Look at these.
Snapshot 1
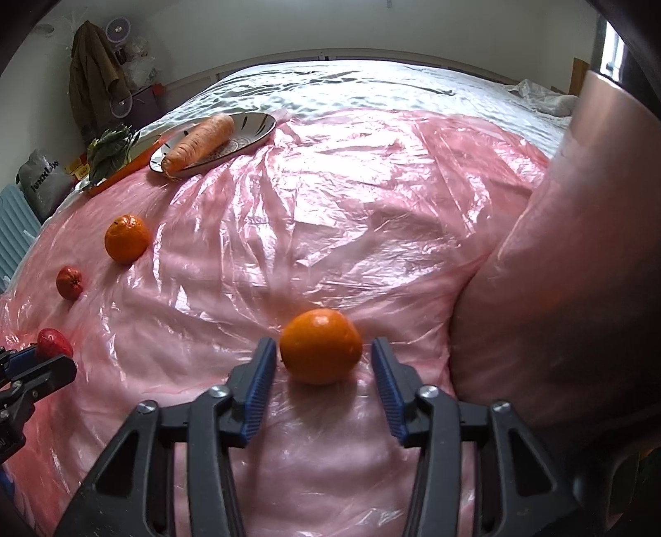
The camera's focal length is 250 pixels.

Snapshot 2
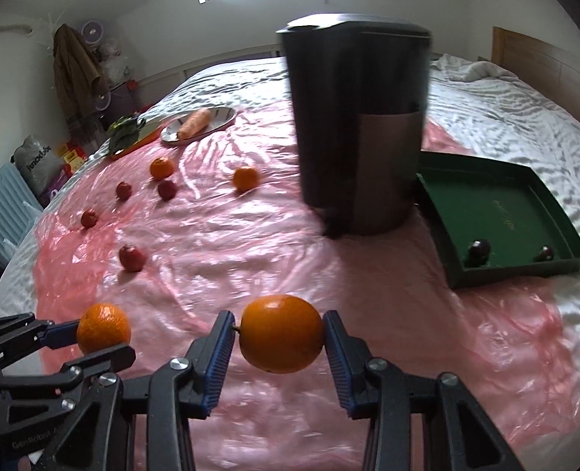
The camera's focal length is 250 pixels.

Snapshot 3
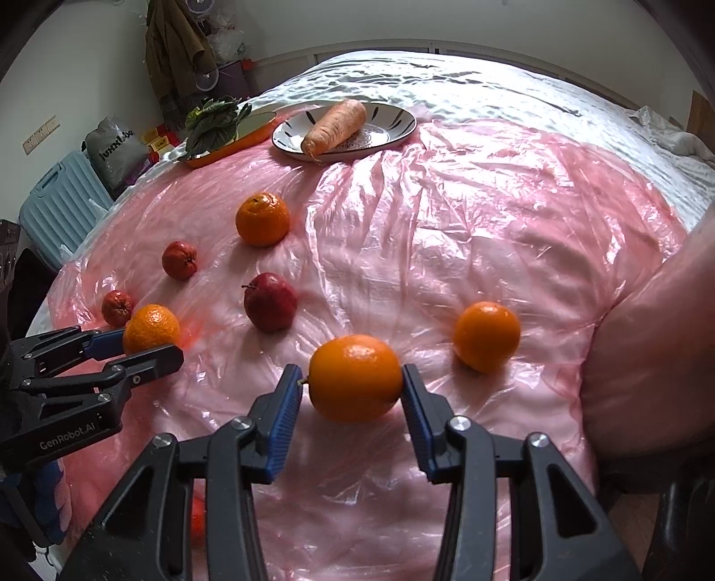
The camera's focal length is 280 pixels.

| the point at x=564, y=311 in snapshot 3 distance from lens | 14.3 cm |
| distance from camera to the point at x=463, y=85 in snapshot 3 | 44.7 cm |
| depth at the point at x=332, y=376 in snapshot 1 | 10.8 cm |
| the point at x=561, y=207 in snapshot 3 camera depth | 18.1 cm |
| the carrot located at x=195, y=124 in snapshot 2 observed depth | 50.1 cm |
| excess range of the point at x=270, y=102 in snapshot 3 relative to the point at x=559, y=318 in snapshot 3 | 32.6 cm |
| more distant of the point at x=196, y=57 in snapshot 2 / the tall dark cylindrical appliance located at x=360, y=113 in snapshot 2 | the point at x=196, y=57 in snapshot 2 |
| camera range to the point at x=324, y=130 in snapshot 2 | 15.4 cm |
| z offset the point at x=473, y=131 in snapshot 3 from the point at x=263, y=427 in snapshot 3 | 19.8 cm |
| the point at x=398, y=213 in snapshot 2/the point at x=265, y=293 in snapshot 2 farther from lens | the point at x=398, y=213 in snapshot 2 |
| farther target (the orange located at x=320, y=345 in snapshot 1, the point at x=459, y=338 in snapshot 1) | the point at x=459, y=338 in snapshot 1 |
